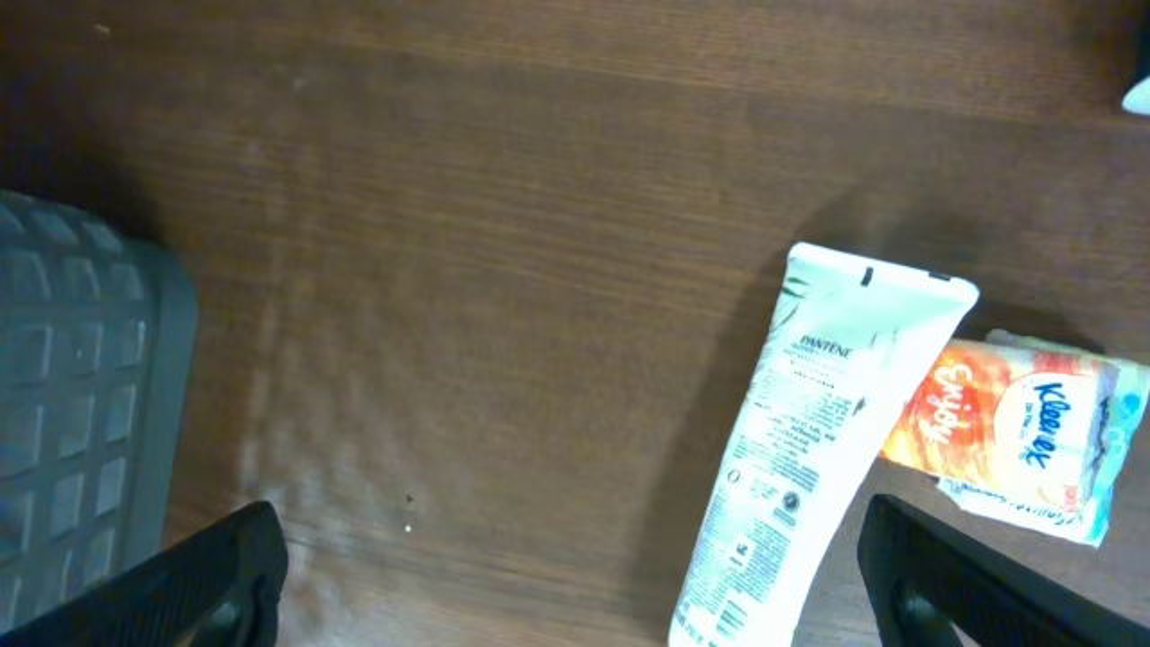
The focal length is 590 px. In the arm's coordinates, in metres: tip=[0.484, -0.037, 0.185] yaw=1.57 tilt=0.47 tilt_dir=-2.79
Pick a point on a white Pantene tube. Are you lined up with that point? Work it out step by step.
White Pantene tube: at (868, 313)
Spot straight below the gripper: (641, 386)
Gap right in the picture ≈ 0.091 m
Gap up in the picture ≈ 0.037 m
Picture right, in the arm's axes = (cos(yaw), sin(yaw)) = (cos(1.57), sin(1.57)) = (0.001, 1.000)
Picture up, in the arm's axes = (-sin(yaw), cos(yaw)) = (-1.000, 0.001)
Move = gap right × picture right + gap up × picture up = 0.091 × (0.001, 1.000) + 0.037 × (-1.000, 0.001) = (-0.037, 0.091) m
Target = tip + move = (0.484, -0.037) + (-0.037, 0.091) = (0.447, 0.054) m
Distance to move = √((-0.037)² + 0.091²) = 0.098 m
Lined up (within 0.02 m)? 0.098 ≥ 0.02, so no
